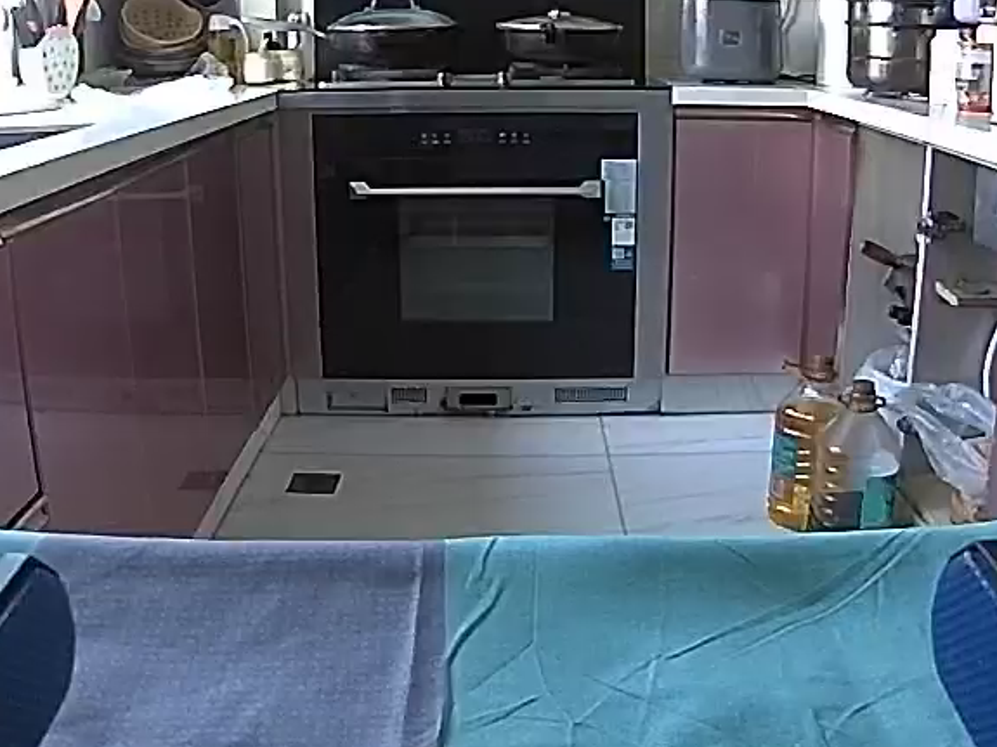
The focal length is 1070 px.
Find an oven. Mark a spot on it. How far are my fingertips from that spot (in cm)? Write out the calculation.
Where the fingertips would meet: at (500, 534), depth ~ 13.1 cm
Oven: at (477, 241), depth ~ 249.8 cm
Ahead = object depth - fingertip depth = 249.8 - 13.1 = 236.7 cm
Right of the fingertips ~ -5.7 cm
Down from the fingertips ~ -6.8 cm
Distance = sqrt(ahead**2 + right**2 + down**2) = sqrt(236.7**2 + (-5.7)**2 + (-6.8)**2) = 236.9 cm
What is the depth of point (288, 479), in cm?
222.8
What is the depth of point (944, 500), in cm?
166.5
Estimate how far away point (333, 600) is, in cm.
38.7
